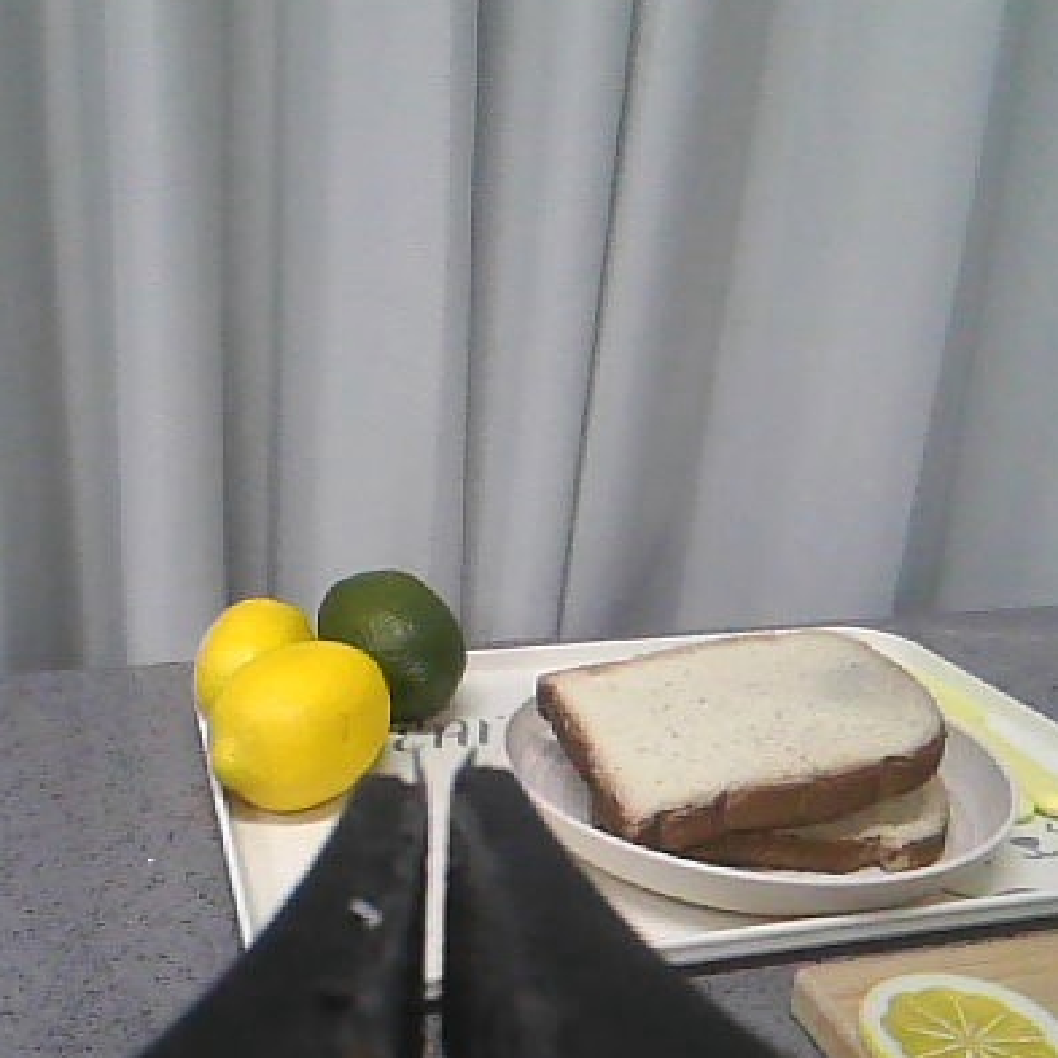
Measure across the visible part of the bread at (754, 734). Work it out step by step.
Real size ≈ 13.6 cm
Opposite edges: (581, 770), (929, 699)
Size in pixels = √((929 - 581)² + (770 - 699)²) = 355 px
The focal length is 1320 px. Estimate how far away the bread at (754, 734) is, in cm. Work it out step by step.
Distance = focal length · real size / size in pixels = 1320 · 13.6 / 355 = 50.6 cm
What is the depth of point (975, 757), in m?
0.530
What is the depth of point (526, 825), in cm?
10.7
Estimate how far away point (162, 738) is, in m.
0.601
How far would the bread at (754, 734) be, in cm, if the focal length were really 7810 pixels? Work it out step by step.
Distance = focal length · real size / size in pixels = 7810 · 13.6 / 355 = 299.2 cm
